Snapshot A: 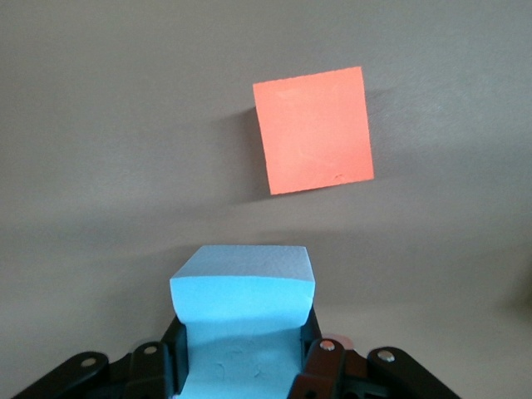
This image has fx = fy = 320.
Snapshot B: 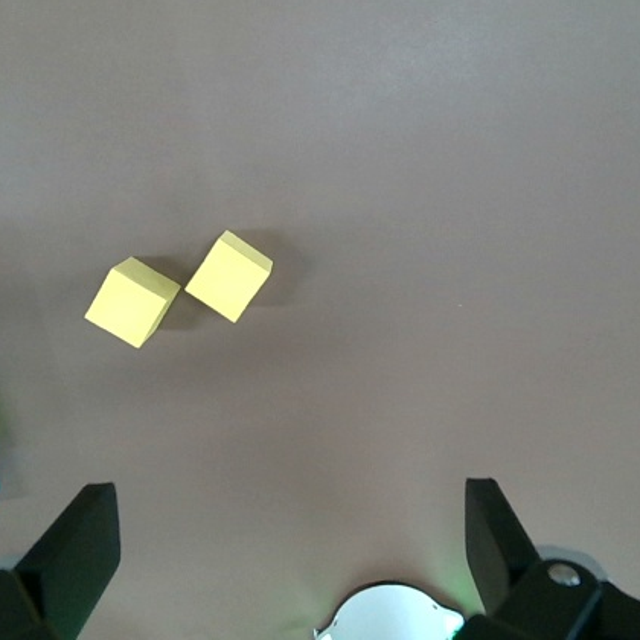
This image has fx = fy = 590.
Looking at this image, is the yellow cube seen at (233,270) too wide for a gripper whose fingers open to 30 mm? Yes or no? Yes
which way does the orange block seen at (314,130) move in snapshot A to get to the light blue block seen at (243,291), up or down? Down
